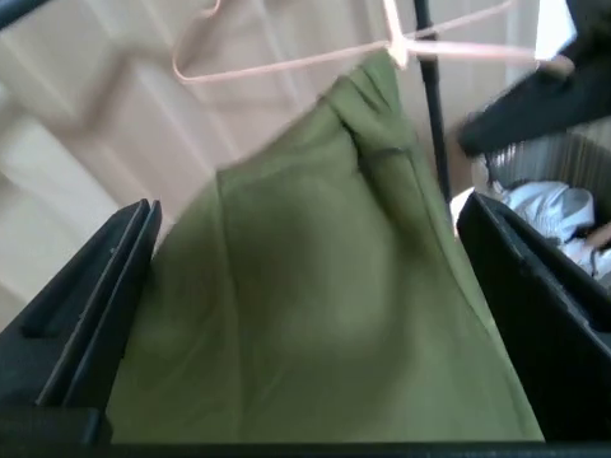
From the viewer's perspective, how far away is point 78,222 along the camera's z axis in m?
0.47

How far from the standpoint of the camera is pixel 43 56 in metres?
0.41

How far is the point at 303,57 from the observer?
2.225 feet

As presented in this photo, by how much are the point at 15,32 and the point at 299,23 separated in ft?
1.33

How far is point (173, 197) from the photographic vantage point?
1.939ft

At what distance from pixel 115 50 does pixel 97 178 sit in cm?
15.4

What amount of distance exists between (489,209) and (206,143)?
506mm

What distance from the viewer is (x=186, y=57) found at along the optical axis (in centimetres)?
51.7

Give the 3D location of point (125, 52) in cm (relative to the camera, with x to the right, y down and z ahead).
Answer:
(-20.8, -20.4, 45.8)

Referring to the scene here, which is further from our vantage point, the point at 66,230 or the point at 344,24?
the point at 344,24

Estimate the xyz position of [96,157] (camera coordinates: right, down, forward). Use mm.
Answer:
(-257, -89, 485)

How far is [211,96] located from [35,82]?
8.60 inches

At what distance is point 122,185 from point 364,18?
1.638 feet

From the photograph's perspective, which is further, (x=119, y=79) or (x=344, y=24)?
(x=344, y=24)

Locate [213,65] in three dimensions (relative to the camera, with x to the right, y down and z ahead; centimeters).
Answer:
(-12.6, -22.2, 54.8)

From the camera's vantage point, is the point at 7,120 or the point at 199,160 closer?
the point at 7,120

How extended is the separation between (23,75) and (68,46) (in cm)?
5.5

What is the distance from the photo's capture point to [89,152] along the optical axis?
1.569 ft

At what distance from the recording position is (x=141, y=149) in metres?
0.52

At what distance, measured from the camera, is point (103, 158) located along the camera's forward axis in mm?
491

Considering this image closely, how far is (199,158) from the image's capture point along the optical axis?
1.933 feet
